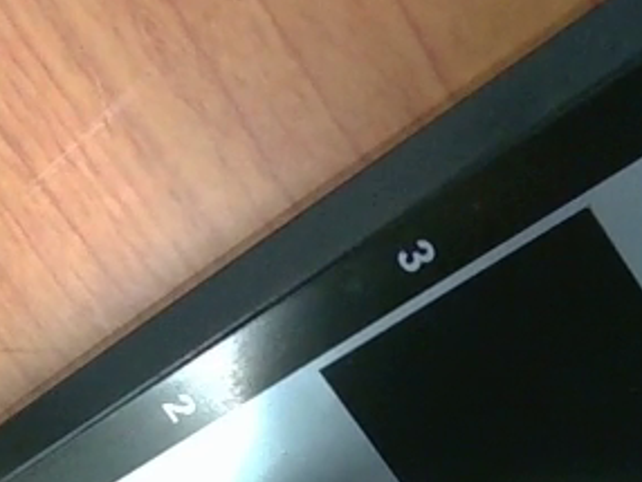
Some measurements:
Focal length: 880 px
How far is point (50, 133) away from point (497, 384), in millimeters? 62 mm
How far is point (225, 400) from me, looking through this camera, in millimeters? 96 mm
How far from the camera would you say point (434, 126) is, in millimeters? 87 mm
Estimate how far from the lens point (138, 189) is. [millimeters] 109 mm
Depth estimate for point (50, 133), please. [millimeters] 110 mm
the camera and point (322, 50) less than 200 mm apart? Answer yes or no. yes
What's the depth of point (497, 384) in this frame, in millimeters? 90 mm
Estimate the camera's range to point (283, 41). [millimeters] 102 mm
